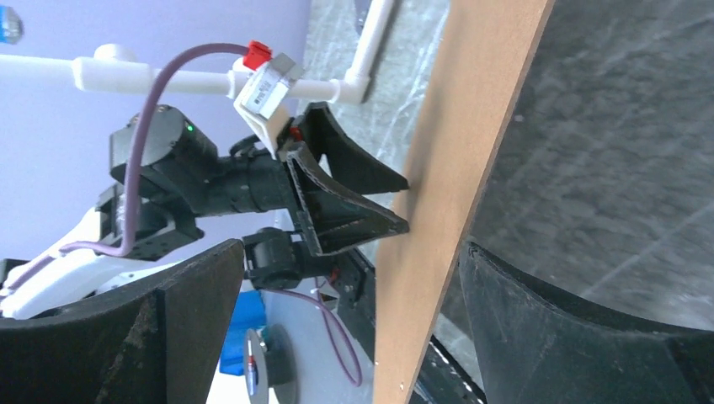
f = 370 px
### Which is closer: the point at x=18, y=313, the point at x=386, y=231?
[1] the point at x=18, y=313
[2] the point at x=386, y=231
[2]

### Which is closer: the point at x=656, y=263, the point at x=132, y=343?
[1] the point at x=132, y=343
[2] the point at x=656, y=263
[1]

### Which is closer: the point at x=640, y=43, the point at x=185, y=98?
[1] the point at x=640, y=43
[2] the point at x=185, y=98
[1]

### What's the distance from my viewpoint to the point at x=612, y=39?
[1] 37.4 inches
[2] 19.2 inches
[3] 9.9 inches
[3]

